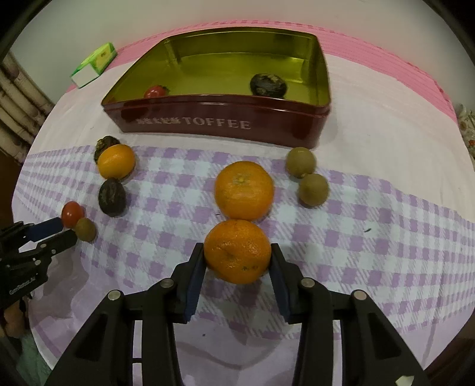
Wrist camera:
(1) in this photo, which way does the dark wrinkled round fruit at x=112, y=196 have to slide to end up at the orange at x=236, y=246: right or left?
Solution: right
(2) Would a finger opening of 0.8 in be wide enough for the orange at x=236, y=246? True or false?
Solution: false
